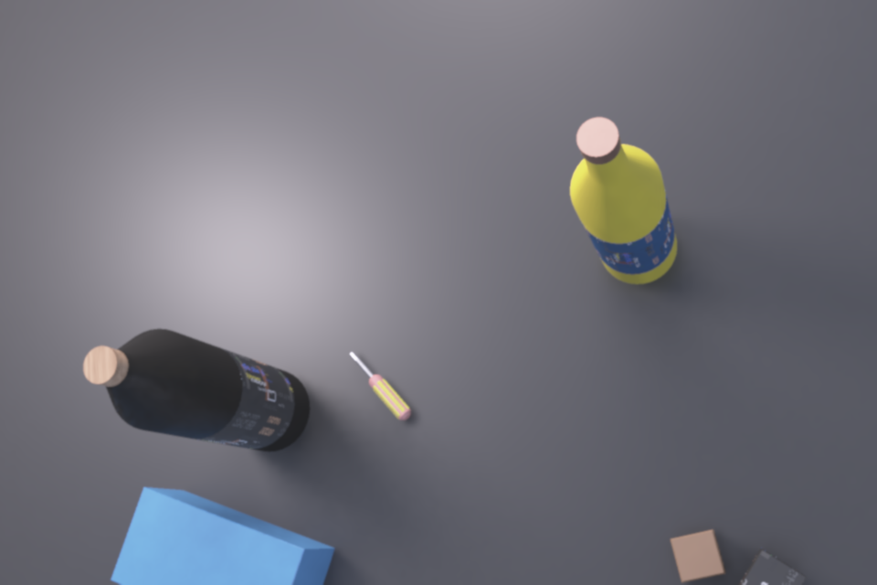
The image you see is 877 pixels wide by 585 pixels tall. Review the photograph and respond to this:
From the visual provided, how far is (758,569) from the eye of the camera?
836mm

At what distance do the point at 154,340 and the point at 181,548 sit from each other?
10.07 inches

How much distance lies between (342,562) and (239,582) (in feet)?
0.356

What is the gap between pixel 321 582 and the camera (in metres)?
1.024

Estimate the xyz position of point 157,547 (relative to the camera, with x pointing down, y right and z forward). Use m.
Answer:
(0.251, -0.277, 1.005)

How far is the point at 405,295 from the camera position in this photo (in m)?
1.075

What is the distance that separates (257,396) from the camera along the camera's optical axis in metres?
0.960

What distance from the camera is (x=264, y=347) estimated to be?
1.108m

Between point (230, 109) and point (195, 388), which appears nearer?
point (195, 388)

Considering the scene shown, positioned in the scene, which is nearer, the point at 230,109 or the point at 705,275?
the point at 705,275

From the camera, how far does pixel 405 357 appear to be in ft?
3.476

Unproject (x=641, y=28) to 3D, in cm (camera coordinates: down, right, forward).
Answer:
(-27.6, 21.3, 106.7)

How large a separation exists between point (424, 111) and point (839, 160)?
1.410 ft

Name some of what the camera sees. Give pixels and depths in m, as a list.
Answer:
- cube [698,556]: 0.900 m
- bottle [200,391]: 0.862 m

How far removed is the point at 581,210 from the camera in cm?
83.8

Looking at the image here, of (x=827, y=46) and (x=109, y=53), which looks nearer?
(x=827, y=46)

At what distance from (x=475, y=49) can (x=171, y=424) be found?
0.529 meters

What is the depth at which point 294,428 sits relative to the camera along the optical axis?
1.051 m
